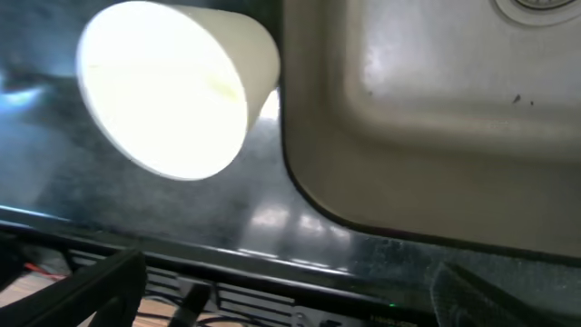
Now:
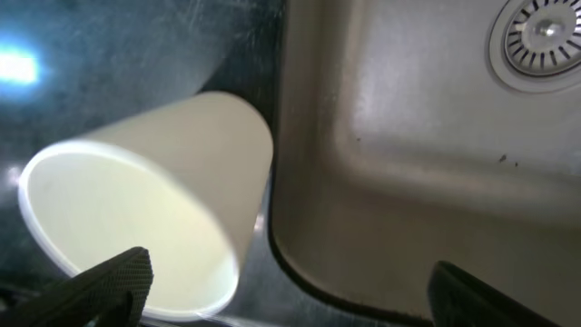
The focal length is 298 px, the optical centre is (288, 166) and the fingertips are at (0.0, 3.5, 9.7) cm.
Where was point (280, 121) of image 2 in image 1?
[285, 48]
